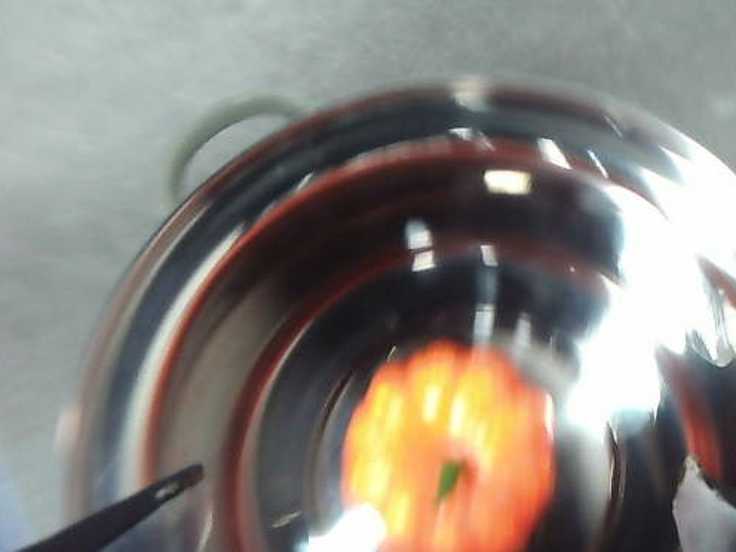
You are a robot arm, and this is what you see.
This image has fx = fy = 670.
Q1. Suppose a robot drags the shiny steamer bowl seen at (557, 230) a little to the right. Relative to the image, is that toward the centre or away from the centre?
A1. Away from the centre

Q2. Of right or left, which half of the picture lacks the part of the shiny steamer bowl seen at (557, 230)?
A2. Left

